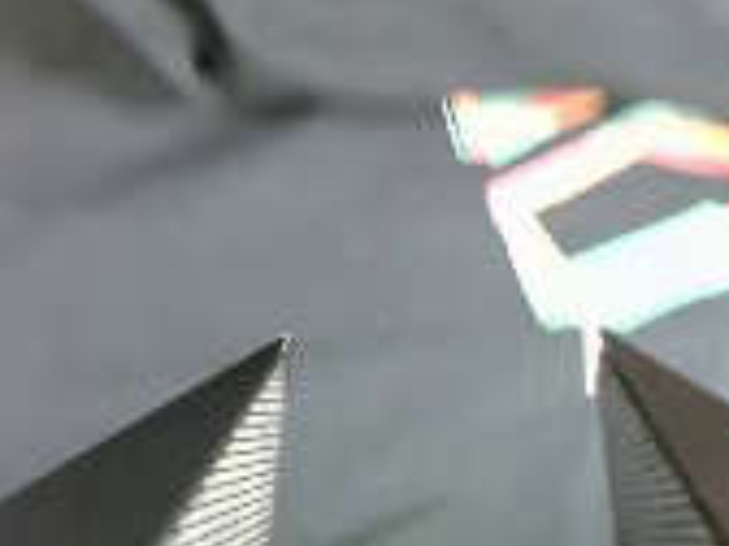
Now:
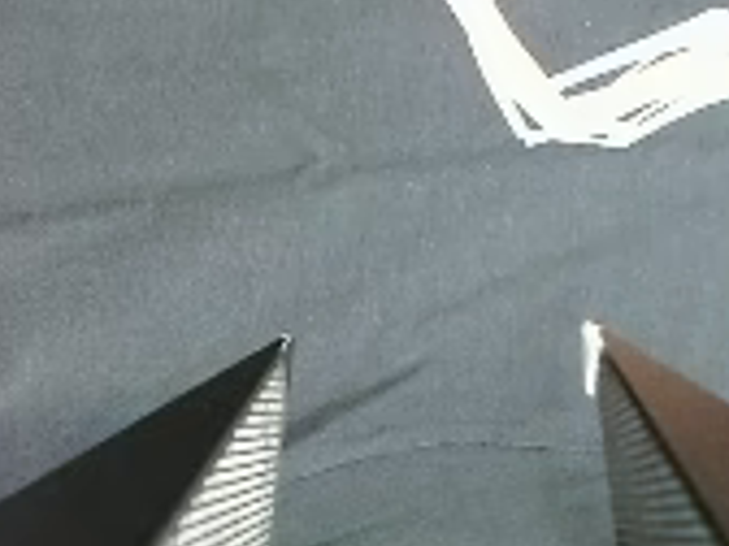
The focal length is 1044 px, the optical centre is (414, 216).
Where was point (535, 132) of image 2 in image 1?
[554, 316]
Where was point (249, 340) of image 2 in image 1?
[309, 485]
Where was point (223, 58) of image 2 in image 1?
[307, 258]
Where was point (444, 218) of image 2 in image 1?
[474, 388]
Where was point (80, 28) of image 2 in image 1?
[197, 233]
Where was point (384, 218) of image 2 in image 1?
[425, 387]
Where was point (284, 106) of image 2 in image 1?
[352, 296]
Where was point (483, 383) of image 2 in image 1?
[497, 524]
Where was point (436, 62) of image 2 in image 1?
[476, 262]
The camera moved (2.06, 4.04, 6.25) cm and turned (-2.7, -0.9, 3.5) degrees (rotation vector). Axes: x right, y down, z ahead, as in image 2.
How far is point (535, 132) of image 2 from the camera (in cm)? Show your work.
Match in image 1: (554, 316)
Lens distortion: small
Corrected for the turn = (554, 316) rotated by (2.7, 0.9, -3.5) degrees = (575, 258)
Shift in y = 258 - 132 = 126 px
Pixels from centre = 258 - 216 = 42 px
Depth = (focal length · move down - pixels from centre · move ahead) / shift = (1044 · 4.04 - 42 · 6.25) / 126 = (4217.76 - 262.5) / 126 = 3955.26 / 126 = 31.4 cm
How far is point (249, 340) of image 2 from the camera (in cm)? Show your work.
Match in image 1: (309, 485)
Lens distortion: small
Corrected for the turn = (309, 485) rotated by (2.7, 0.9, -3.5) degrees = (342, 438)
Shift in y = 438 - 340 = 98 px
Pixels from centre = 438 - 216 = 222 px
Depth = (focal length · move down - pixels from centre · move ahead) / shift = (1044 · 4.04 - 222 · 6.25) / 98 = (4217.76 - 1387.5) / 98 = 2830.26 / 98 = 28.9 cm
